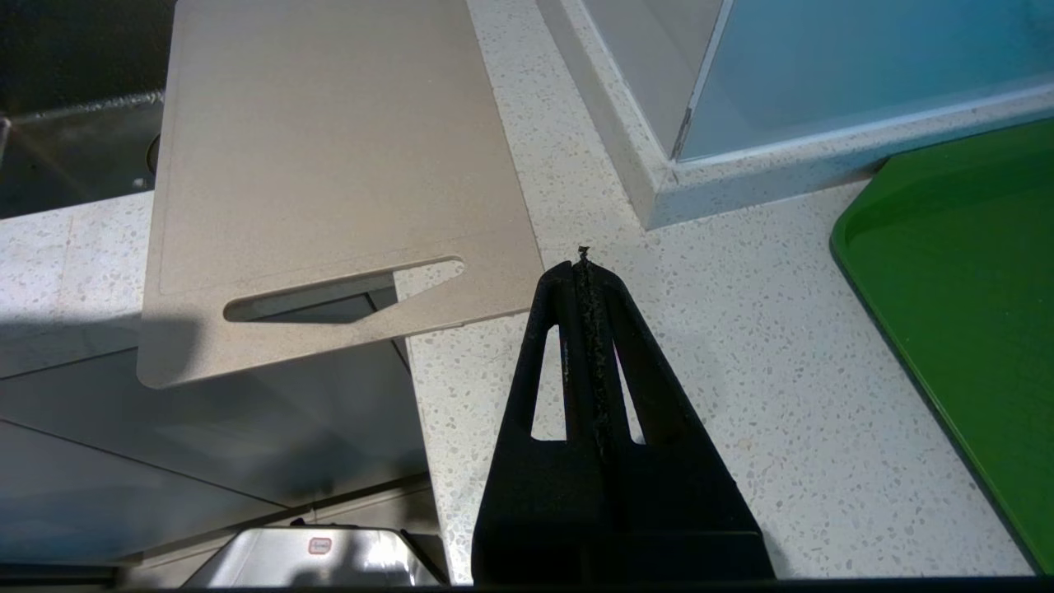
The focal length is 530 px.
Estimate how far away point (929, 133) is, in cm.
36.3
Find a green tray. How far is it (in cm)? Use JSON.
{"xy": [972, 289], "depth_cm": 35.1}
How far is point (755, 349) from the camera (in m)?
0.331
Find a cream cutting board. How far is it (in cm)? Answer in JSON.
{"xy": [328, 165], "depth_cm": 39.7}
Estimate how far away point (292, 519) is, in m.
1.066
